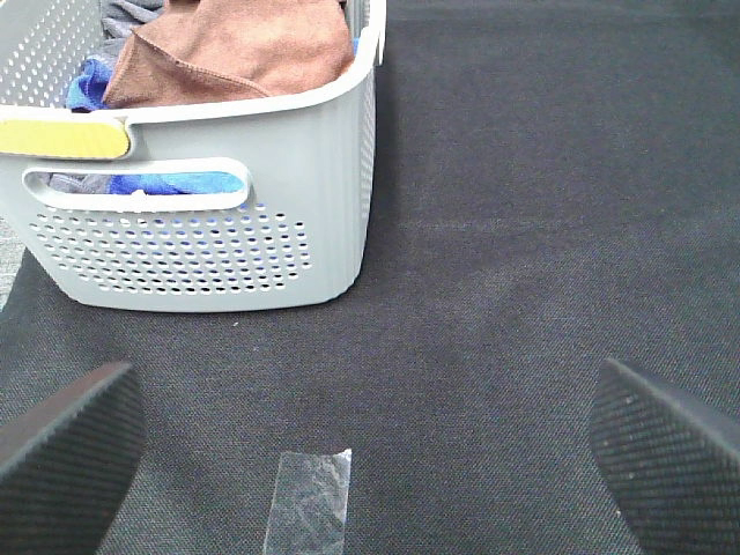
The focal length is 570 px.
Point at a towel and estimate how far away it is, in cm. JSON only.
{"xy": [232, 52], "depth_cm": 49.3}
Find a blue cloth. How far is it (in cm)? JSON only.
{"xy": [175, 184], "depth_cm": 41.5}
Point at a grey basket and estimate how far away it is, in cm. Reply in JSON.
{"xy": [232, 243], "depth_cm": 35.6}
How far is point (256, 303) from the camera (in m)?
0.413
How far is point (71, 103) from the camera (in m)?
0.478
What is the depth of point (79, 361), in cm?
40.4
